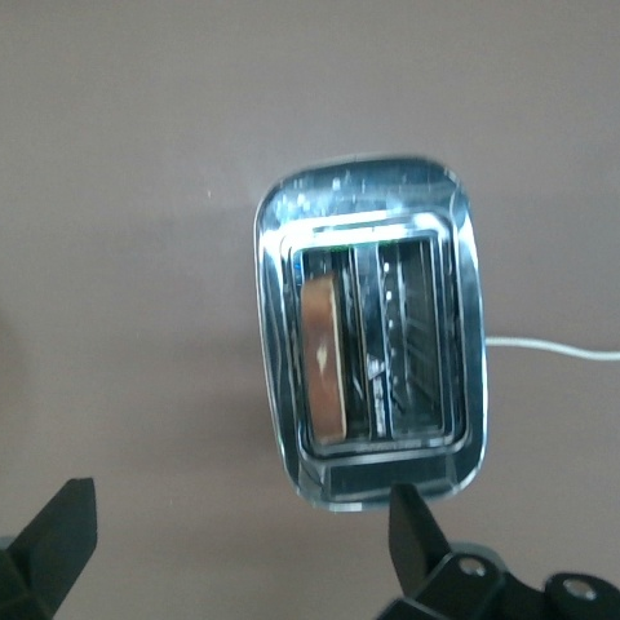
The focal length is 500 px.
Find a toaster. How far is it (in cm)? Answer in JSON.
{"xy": [371, 194], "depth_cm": 33.7}
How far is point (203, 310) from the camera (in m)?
0.534
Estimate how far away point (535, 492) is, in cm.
54.4
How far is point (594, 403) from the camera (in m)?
0.532
